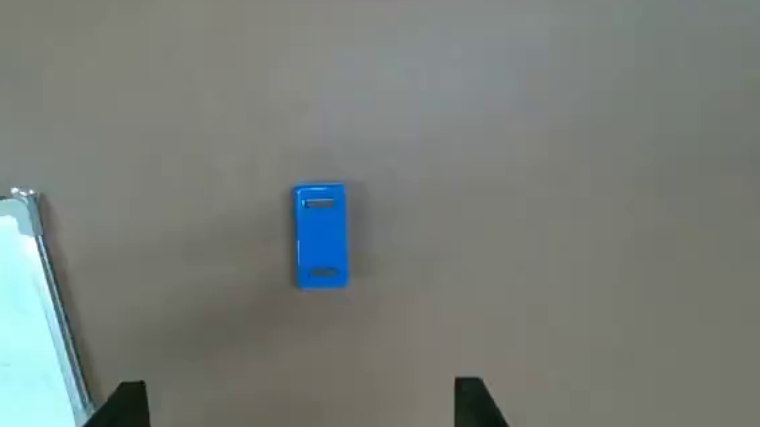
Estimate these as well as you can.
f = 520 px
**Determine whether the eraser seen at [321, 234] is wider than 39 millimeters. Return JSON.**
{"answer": true}

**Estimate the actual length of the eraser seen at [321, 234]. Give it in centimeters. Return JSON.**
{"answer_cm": 11.2}

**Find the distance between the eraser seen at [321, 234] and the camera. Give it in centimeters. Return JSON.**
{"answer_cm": 53.8}

